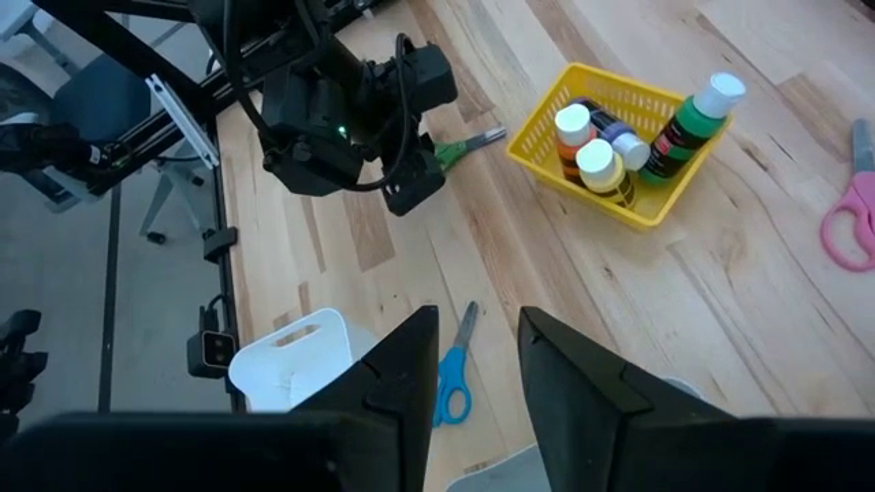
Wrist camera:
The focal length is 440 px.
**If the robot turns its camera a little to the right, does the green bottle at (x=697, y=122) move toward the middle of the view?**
Yes

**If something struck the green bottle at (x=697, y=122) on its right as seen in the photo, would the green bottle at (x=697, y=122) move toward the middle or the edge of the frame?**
The middle

